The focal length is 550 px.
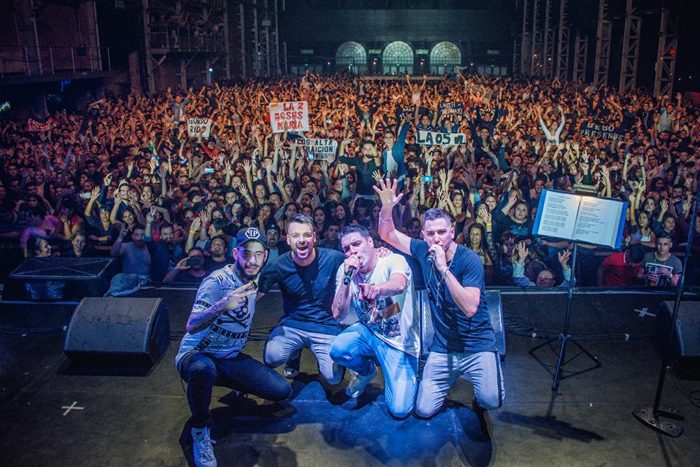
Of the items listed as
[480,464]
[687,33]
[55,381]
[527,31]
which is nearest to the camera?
[480,464]

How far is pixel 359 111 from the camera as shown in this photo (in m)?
16.3

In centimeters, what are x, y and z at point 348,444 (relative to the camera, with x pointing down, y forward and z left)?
(150, 389, 1)

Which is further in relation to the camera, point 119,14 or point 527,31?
point 527,31

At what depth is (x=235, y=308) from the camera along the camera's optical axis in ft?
12.4

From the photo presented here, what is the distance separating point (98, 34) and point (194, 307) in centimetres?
2319

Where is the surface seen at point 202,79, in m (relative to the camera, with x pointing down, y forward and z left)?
(-9.25, 32.75, 8.85)

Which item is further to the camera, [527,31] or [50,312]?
[527,31]

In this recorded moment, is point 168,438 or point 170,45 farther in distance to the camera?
point 170,45

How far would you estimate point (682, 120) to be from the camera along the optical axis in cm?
1323

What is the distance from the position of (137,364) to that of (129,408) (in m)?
0.66

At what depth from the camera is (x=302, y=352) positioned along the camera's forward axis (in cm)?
532

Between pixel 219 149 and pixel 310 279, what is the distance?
6.71m

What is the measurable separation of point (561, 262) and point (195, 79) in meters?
29.4

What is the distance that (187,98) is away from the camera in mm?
16875

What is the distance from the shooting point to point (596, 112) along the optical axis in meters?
17.5

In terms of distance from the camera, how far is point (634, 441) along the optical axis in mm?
3855

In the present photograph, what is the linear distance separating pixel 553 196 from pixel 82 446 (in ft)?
13.6

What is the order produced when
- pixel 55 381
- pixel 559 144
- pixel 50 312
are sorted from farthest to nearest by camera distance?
1. pixel 559 144
2. pixel 50 312
3. pixel 55 381

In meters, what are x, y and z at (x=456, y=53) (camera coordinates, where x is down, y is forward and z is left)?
(-16.25, 49.38, -9.65)

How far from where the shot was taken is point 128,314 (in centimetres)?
479

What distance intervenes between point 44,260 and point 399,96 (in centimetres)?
1535

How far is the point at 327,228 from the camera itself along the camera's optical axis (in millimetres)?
6703
